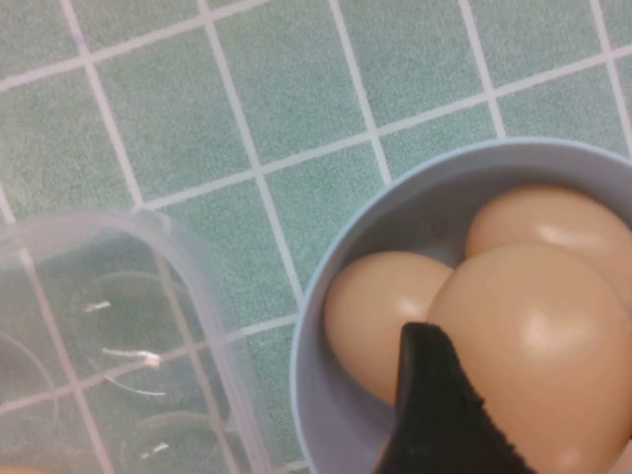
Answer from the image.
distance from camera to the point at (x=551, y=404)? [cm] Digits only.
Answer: 11.0
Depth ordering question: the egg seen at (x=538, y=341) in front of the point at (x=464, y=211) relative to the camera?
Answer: Yes.
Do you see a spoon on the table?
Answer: No, there is no spoon in view.
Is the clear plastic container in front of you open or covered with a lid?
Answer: The clear plastic container is open.
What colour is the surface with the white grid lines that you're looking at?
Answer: The surface is a pale green.
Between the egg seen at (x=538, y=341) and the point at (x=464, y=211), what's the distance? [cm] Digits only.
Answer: 7.0
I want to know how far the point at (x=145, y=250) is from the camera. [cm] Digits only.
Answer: 18.4
